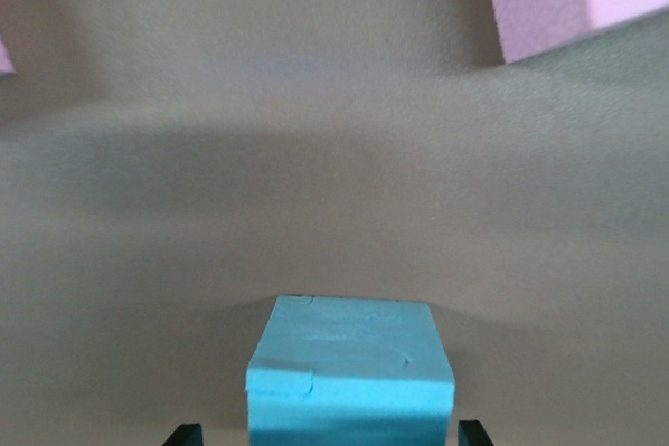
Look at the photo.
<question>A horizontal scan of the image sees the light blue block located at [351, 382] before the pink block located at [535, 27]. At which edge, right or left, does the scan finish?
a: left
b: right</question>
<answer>b: right</answer>
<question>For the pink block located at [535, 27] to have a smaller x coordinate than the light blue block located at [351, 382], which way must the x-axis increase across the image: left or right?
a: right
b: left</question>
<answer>b: left</answer>
